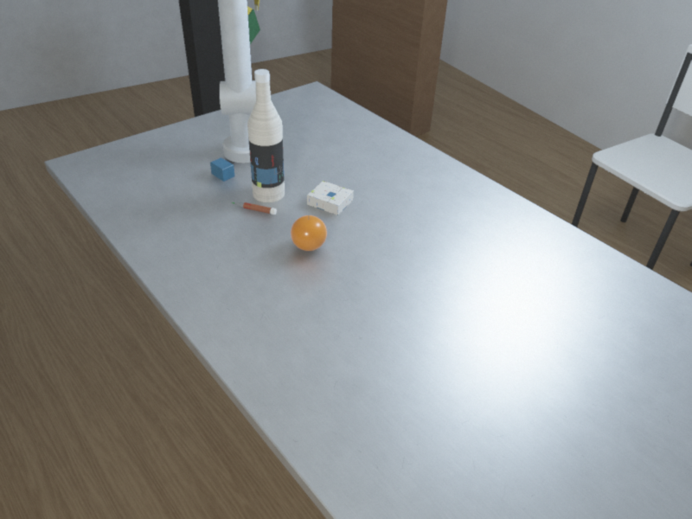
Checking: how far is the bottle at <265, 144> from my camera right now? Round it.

1.3 m

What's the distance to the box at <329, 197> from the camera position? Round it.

1.4 m

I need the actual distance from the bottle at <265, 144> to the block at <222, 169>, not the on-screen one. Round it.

0.2 m

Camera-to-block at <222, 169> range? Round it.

1.5 m

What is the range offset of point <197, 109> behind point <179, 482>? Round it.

0.9 m

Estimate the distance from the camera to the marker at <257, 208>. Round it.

1.4 m

